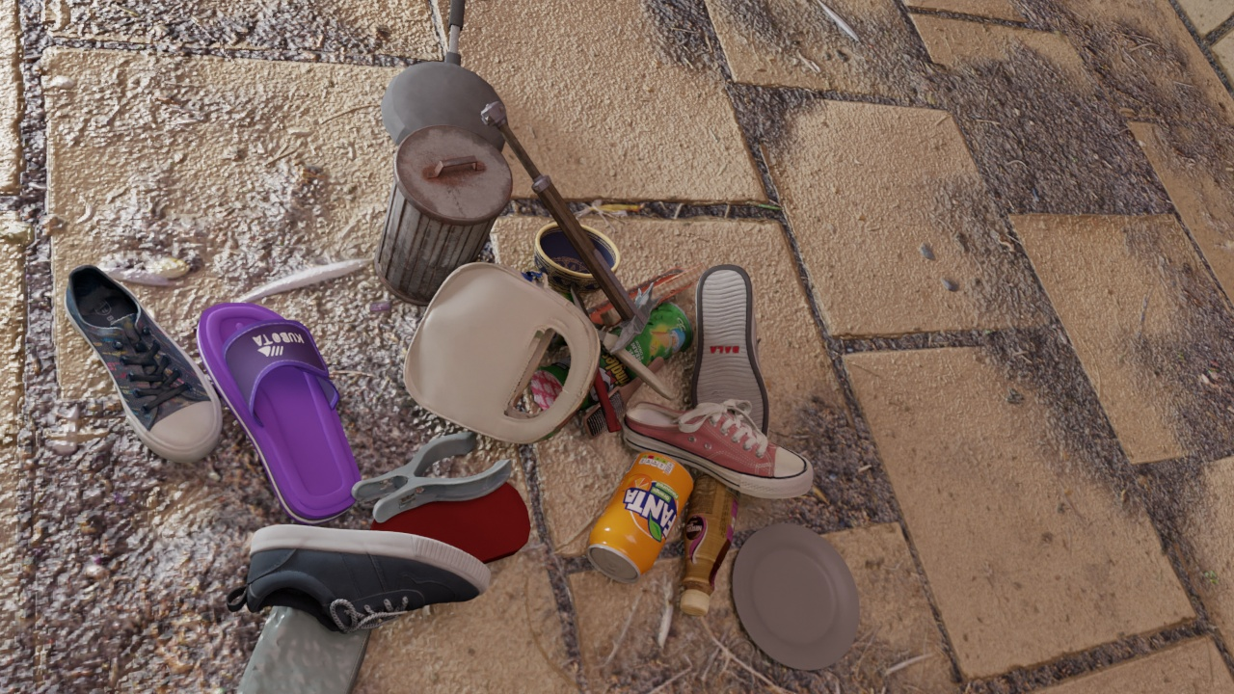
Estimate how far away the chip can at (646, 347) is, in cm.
111.7
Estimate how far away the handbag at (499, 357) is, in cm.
100.9
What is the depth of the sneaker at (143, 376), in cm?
90.4
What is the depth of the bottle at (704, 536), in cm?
105.0
